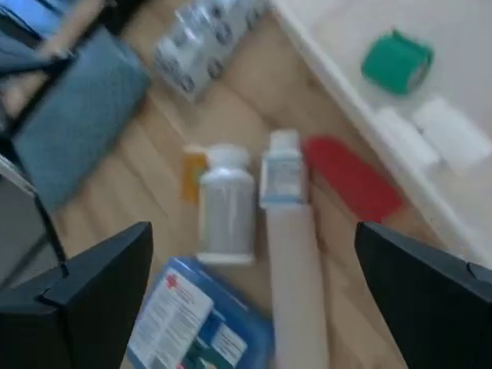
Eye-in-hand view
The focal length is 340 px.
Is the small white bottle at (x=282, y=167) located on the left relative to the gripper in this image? no
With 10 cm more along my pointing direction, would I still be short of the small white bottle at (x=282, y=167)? yes
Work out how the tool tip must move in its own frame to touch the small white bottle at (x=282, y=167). right by 4.3 cm, down by 5.5 cm and forward by 25.0 cm
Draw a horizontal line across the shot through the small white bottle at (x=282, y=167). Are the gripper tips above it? no
